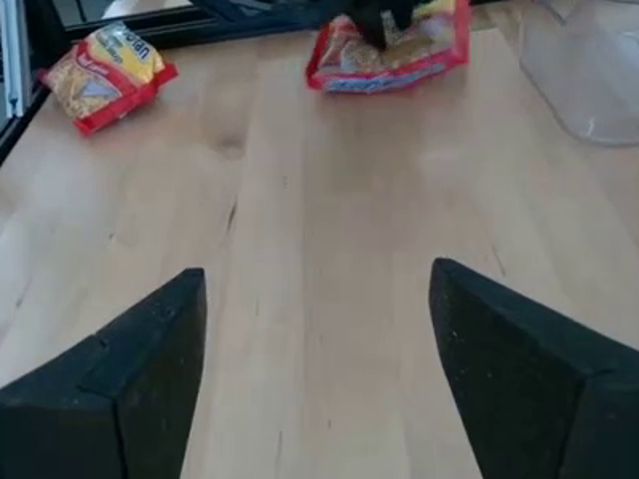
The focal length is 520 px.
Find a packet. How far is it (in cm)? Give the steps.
Location: (106, 79)
Edge pixels: (64, 109), (149, 45)
Size in pixels = sqrt((149 - 64)^2 + (109 - 45)^2) = 106 px
True size ≈ 9.9 cm
Distance = focal length * true size / size in pixels = 520 * 9.9 / 106 = 48.6 cm
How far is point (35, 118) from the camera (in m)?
0.527
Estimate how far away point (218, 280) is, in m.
0.324
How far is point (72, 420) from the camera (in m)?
0.047
